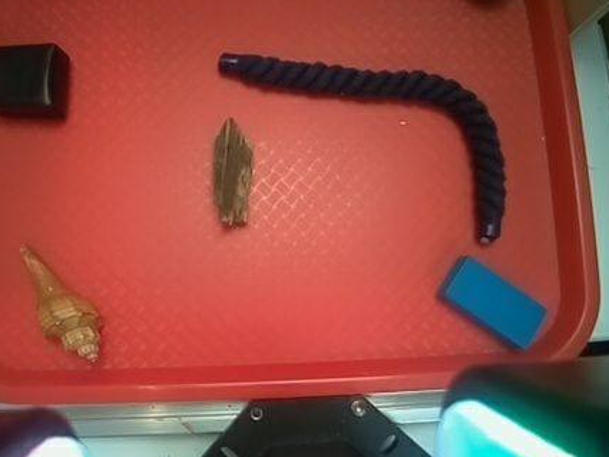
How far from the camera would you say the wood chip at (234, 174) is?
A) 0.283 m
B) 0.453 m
A
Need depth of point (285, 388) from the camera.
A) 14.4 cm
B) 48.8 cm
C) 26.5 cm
C
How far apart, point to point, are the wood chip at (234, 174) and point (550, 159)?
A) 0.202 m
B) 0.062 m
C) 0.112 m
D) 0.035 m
A
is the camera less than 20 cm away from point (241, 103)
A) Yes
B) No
B
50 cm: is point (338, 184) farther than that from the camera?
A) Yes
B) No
B
